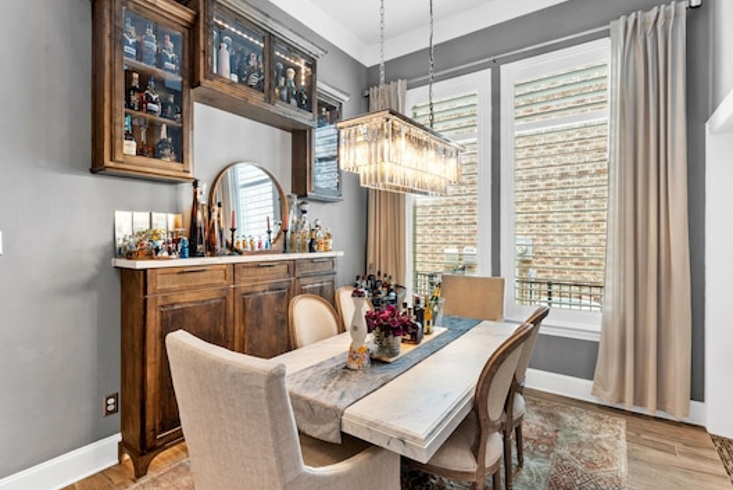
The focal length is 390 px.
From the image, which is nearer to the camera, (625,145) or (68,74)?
(68,74)

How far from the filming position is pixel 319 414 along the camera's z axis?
1396 millimetres

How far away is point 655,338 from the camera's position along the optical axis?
286 centimetres

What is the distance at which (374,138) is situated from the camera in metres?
1.92

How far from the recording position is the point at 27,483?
189 cm

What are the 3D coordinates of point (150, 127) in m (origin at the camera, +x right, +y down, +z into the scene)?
(-1.30, -0.71, 2.26)

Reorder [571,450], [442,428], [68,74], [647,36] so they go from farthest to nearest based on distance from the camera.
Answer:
1. [647,36]
2. [571,450]
3. [68,74]
4. [442,428]

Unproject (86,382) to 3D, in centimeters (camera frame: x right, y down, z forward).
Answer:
(-158, 77, 212)

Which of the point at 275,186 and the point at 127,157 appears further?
the point at 275,186

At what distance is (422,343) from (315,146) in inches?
84.5

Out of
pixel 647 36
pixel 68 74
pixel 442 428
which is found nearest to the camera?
pixel 442 428

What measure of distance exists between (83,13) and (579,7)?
359 cm

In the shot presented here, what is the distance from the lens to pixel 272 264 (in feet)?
9.21

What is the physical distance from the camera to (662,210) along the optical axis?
2845 mm

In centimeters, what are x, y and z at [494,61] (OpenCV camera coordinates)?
(117, -169, 359)

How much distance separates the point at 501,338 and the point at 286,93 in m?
2.39

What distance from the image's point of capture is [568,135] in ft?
10.8

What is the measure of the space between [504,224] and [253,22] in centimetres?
263

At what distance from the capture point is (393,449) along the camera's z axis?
1.22m

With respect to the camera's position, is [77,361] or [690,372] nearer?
[77,361]

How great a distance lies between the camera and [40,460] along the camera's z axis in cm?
196

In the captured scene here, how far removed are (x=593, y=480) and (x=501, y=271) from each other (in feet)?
5.76

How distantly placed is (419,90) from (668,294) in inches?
110
